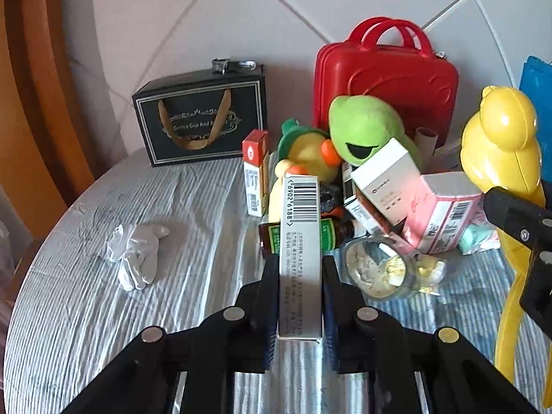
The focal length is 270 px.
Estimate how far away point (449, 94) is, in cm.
44.6
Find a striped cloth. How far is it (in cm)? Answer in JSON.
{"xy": [80, 292], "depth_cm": 29.1}
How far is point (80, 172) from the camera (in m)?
0.52
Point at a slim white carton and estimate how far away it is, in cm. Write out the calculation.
Position in the image: (300, 248)
Edge pixels: (279, 257), (321, 258)
Apparent size = sqrt((321 - 279)^2 + (258 - 257)^2) = 42 px
Real size: about 1.7 cm
Depth = focal length * real size / apparent size = 270 * 1.7 / 42 = 10.9 cm
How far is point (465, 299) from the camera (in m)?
0.30
